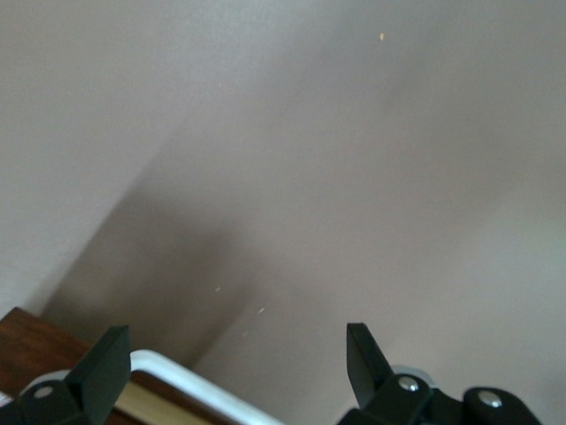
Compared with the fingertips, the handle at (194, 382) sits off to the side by 3.6 centimeters to the left.
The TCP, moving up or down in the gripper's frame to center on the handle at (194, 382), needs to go 8.0 centimeters down.
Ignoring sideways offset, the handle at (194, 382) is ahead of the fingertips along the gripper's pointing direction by 8.4 centimeters.
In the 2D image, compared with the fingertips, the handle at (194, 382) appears lower.
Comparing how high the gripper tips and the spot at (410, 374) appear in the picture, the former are higher.
